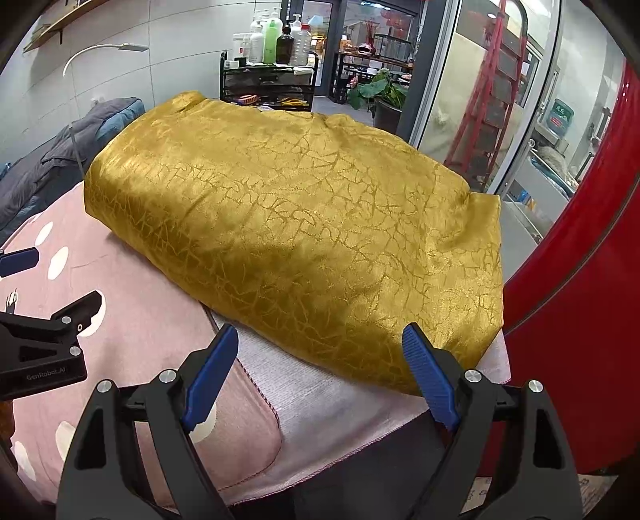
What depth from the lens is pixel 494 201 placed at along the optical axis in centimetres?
22.1

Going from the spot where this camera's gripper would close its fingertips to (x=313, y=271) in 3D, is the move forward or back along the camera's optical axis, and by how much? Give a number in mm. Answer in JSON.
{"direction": "forward", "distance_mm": 37}

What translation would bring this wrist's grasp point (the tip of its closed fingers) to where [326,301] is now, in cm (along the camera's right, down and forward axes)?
(0.6, -0.7, 3.5)

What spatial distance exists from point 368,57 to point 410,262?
4.561 m

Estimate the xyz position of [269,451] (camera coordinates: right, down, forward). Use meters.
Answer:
(-0.039, 0.158, 0.153)

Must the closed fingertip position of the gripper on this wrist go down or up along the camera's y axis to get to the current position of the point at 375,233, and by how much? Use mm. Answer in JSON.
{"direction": "up", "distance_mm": 55}

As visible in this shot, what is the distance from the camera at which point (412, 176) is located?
8.54 inches

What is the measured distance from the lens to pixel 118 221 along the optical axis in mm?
200

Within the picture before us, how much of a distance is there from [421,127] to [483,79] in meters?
0.730

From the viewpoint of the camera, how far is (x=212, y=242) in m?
0.172

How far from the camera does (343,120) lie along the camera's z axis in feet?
0.773

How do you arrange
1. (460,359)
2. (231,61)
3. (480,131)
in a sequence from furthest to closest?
(480,131) > (231,61) > (460,359)

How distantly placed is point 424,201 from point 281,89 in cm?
79.5

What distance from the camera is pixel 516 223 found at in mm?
977

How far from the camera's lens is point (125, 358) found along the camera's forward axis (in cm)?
17.9

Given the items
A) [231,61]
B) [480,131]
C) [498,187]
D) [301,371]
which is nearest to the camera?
[301,371]

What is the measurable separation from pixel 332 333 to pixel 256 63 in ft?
3.290

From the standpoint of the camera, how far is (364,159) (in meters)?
0.204

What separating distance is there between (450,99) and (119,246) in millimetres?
2013

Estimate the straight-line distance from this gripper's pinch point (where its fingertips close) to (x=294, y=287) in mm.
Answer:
44

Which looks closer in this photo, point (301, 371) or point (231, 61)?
point (301, 371)

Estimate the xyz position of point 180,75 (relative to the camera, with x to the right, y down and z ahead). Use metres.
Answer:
(-0.774, -1.037, 0.949)

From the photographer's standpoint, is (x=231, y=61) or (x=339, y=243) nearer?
(x=339, y=243)

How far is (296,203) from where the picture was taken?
176mm

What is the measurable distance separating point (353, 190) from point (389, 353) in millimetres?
125

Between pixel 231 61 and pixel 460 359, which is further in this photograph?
pixel 231 61

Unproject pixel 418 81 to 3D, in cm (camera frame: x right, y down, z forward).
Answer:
(71.9, -124.1, 130.1)
